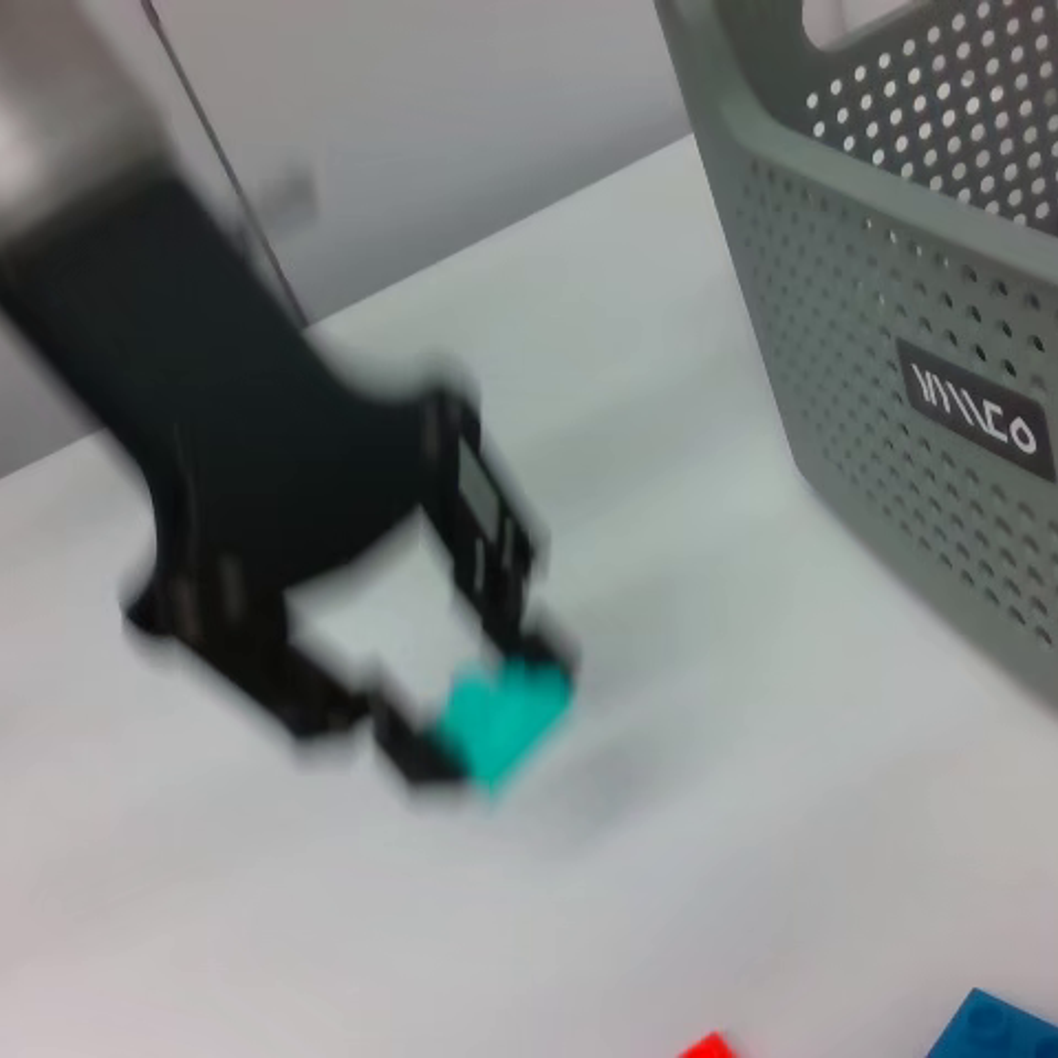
width across the teal block at column 497, row 717 = 3.2 centimetres.
range to the teal block at column 497, row 717 = 34.1 centimetres.
